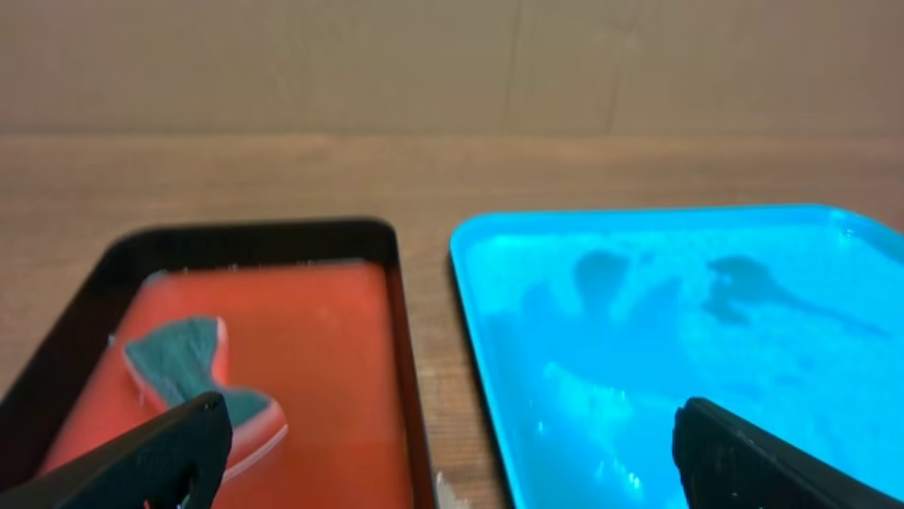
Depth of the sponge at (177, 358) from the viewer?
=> 23.8 cm
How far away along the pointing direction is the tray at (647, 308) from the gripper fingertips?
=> 21.1 cm
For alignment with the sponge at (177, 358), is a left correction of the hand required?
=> Yes
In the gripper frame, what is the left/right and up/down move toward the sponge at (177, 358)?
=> 14.4 cm to the left; 8.0 cm down
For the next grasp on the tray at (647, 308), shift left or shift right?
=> Right
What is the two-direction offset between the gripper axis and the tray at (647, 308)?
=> 14.1 cm to the right; 10.9 cm down
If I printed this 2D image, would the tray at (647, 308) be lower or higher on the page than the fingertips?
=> Higher
